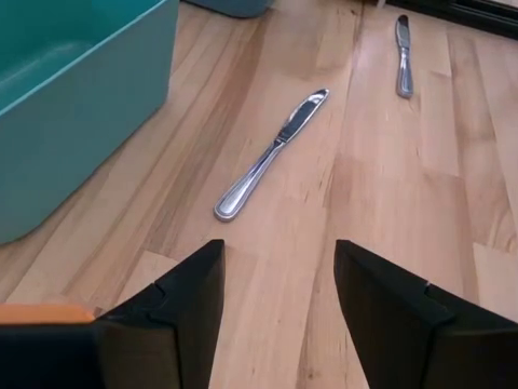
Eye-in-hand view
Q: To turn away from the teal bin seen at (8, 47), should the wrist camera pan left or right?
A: right
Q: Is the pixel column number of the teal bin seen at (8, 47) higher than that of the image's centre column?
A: no
